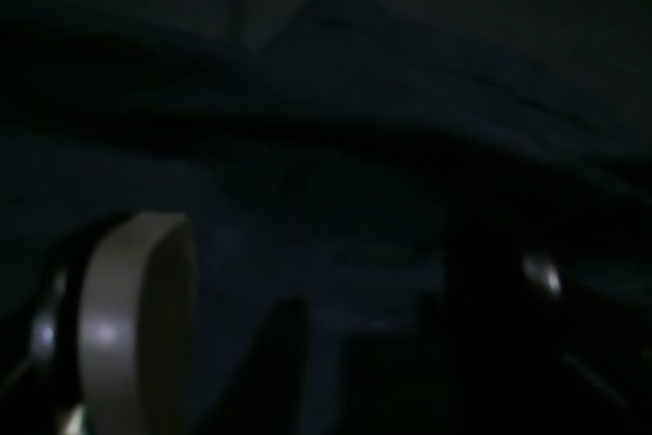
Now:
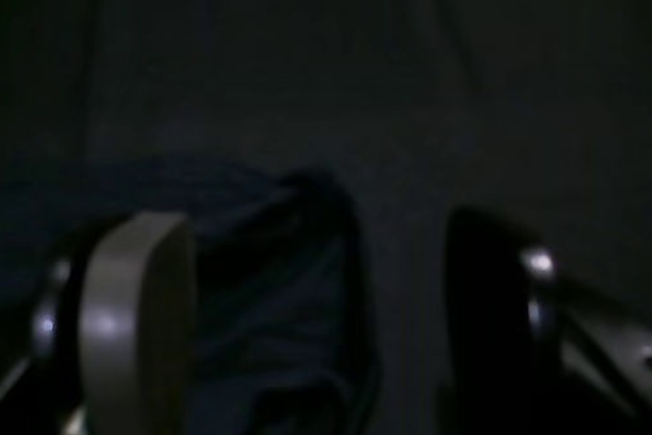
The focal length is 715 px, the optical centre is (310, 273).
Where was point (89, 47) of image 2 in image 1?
out of view
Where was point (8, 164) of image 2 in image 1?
[151, 17]
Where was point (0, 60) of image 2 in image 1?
out of view
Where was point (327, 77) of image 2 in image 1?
out of view
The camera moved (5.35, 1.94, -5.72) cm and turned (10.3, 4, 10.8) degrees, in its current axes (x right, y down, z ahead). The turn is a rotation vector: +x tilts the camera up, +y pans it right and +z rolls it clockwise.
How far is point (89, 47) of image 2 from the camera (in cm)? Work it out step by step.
In image 1: out of view, so can't triangulate
Depth ≈ 42.1 cm
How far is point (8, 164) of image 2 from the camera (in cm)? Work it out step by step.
In image 1: (151, 17)
Lens distortion: small
With the camera's turn undone = (151, 17) rotated by (-10.3, -4, -10.8) degrees = (73, 188)
Parallax in x = 73 − 8 = 65 px
Pixels from centre = 73 − 310 = -237 px
Depth = (focal length × move right − pixels from centre × move ahead) ÷ parallax = (715 × 5.35 − (-237) × (-5.72)) ÷ 65 = (3825.25 − 1355.64) ÷ 65 = 2469.61 ÷ 65 = 38.0 cm
